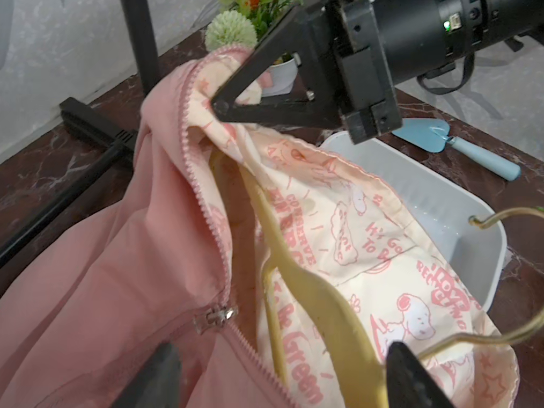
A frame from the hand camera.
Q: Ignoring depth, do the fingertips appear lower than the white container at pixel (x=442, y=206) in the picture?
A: Yes.
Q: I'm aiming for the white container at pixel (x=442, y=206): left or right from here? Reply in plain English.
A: For the white container at pixel (x=442, y=206), it's right.
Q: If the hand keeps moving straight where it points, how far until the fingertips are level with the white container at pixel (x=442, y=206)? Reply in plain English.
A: 34.5 cm along the approach axis.
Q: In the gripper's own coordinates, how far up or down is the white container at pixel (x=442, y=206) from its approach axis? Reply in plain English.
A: Move the gripper 18.9 cm down.
